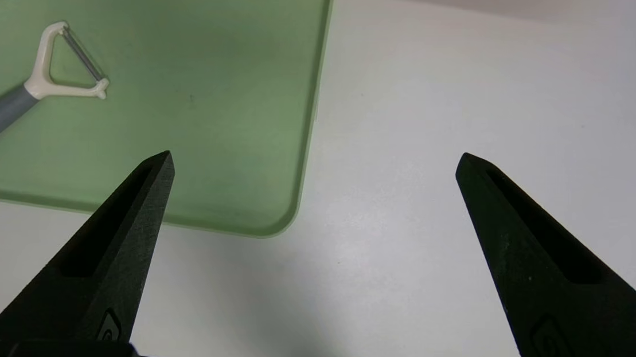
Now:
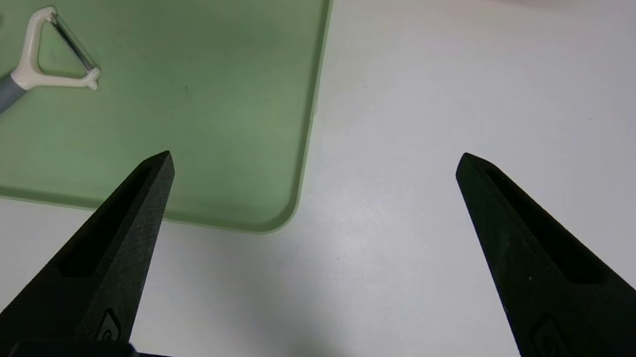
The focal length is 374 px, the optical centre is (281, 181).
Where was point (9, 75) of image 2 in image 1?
[22, 85]
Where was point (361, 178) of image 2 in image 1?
[359, 183]
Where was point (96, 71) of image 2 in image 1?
[105, 81]
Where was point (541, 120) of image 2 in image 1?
[534, 126]
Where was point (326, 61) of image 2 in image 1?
[324, 70]
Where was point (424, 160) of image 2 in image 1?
[421, 165]
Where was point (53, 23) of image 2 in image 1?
[64, 36]
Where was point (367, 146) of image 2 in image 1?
[365, 152]
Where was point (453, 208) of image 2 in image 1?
[450, 213]
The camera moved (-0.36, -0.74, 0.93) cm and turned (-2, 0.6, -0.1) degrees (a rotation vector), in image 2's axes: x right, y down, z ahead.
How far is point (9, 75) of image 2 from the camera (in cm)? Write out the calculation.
Match in image 1: (22, 85)
Lens distortion: small
Corrected for the turn = (22, 85) rotated by (2, -0.6, 0.1) degrees = (14, 70)
Parallax in x = 14 - 9 = 5 px, too small to triangulate
Estimated depth ≈ 29.7 cm
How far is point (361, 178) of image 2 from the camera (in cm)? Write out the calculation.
Match in image 1: (359, 183)
Lens distortion: small
Corrected for the turn = (359, 183) rotated by (2, -0.6, 0.1) degrees = (355, 170)
Parallax in y = 170 - 178 = -8 px, too small to triangulate
Estimated depth ≈ 33.6 cm
